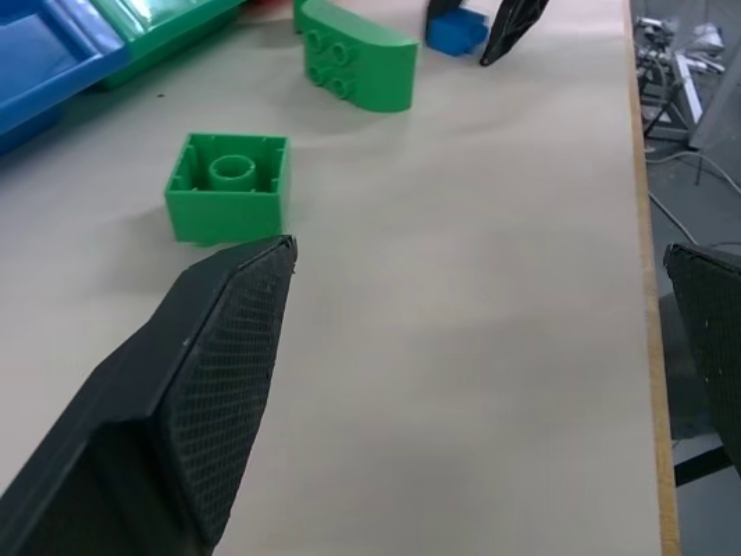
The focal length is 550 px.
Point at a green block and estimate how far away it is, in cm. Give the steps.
Position in the image: (227, 195)
Edge pixels: (166, 189), (288, 189)
Size in pixels = 288 - 166 = 122 px
Actual size ≈ 3.3 cm
Distance = focal length · actual size / size in pixels = 550 · 3.3 / 122 = 14.9 cm
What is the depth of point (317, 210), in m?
0.19
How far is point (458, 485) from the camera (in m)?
0.12
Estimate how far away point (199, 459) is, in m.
0.06
